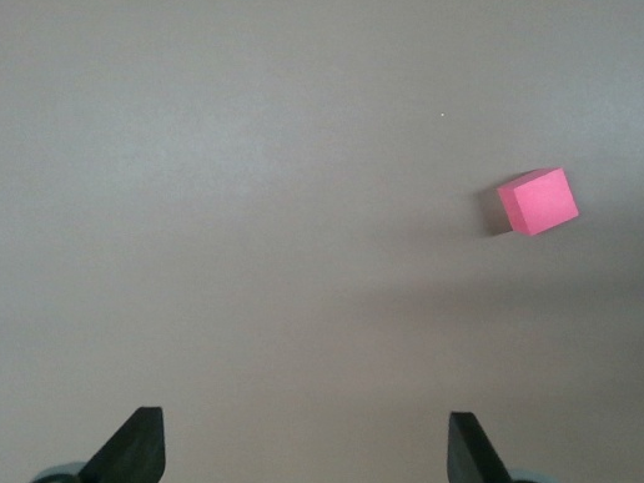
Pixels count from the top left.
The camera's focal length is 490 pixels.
From the point at (620, 145) to the red cube located at (537, 200) it is 151 mm.
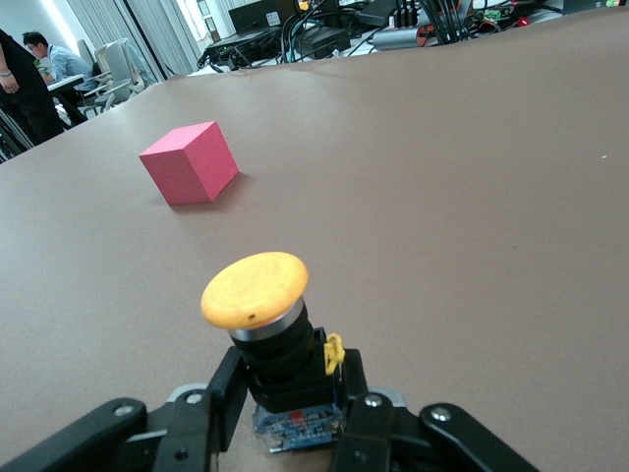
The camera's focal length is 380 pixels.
From the point at (326, 50) to the button located at (255, 287) it is 787 mm.
